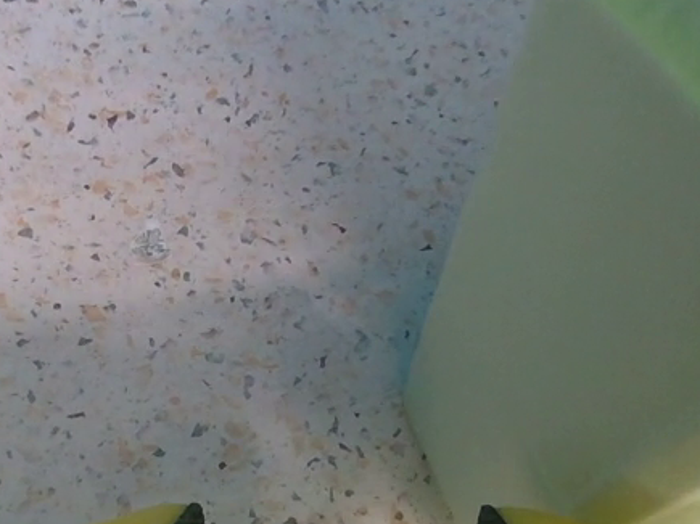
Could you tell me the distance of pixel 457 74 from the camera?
6.78 inches

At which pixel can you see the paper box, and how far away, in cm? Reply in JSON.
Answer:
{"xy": [655, 278], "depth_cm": 6.2}

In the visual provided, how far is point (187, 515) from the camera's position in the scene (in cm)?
8.3

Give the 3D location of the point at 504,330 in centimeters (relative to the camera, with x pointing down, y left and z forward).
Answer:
(1.0, -2.3, 9.2)

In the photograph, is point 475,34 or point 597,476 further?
point 475,34

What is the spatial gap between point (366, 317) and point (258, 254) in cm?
2.8

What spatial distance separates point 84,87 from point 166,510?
0.103 metres

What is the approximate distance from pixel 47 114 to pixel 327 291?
0.243 feet

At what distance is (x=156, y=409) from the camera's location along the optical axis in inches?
4.93

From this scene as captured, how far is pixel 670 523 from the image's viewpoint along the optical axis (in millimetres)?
75

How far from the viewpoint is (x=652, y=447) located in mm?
68

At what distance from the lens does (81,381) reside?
0.123 meters

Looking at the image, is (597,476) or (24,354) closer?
(597,476)

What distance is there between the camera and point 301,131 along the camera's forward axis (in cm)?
15.5

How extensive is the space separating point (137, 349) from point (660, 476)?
99 mm

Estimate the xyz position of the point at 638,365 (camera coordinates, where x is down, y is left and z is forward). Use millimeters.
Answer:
(11, -31, 67)

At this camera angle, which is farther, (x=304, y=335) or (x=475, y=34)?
(x=475, y=34)

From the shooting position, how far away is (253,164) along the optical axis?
14.9 cm
